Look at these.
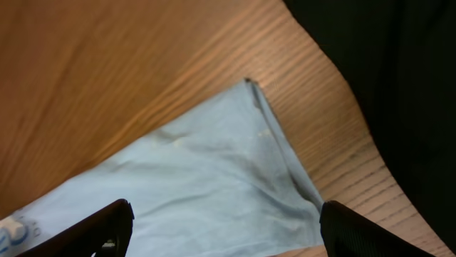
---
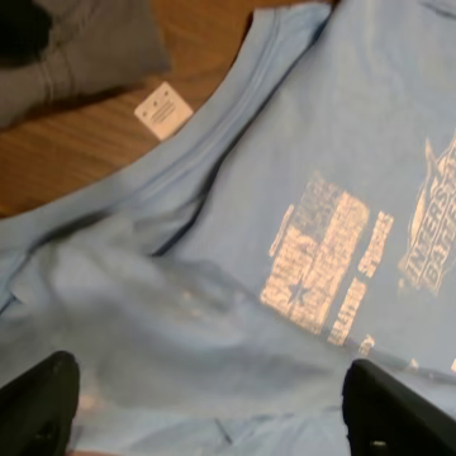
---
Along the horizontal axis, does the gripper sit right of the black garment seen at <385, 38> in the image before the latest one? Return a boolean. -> False
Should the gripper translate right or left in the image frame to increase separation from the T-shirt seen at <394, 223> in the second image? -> Left.
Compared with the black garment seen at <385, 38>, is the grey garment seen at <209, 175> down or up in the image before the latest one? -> Down.
